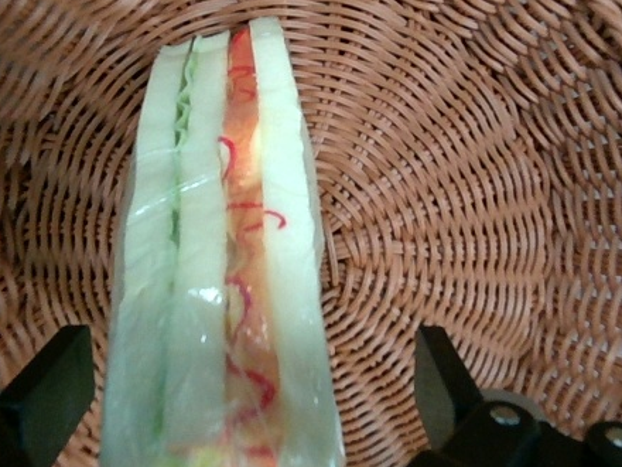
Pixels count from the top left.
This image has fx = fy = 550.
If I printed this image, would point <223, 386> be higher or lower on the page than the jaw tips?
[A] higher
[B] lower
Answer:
B
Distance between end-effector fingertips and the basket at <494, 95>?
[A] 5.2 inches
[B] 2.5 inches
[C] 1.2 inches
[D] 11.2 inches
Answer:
A
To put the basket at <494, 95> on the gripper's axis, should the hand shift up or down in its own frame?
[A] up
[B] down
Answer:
A
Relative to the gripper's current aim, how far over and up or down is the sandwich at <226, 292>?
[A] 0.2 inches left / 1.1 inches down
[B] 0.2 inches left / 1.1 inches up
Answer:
B
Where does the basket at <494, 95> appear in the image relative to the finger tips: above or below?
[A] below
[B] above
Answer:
B
